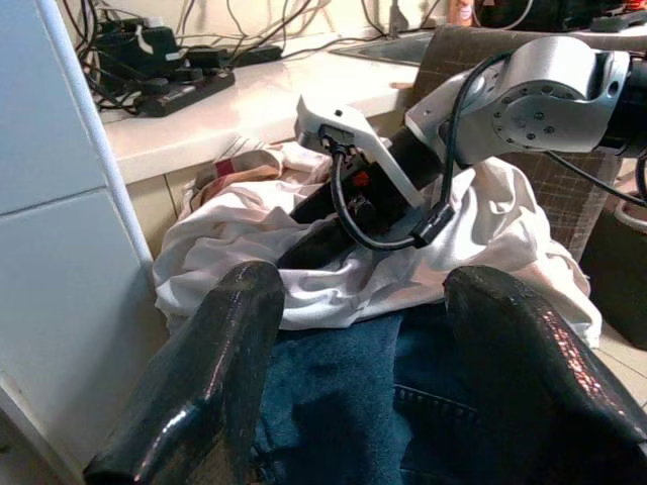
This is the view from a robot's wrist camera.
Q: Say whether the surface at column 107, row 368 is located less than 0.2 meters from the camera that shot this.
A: No
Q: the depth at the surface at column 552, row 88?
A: 0.232 meters
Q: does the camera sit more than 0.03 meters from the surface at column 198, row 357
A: Yes
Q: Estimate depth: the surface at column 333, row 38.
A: 1.168 meters
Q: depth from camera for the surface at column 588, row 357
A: 0.063 meters
